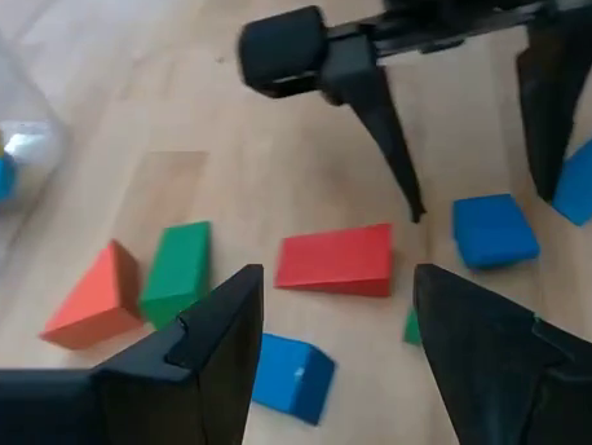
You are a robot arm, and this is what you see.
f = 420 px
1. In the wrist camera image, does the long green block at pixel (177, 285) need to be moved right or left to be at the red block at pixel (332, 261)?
Right.
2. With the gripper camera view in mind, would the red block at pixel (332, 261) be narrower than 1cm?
No.
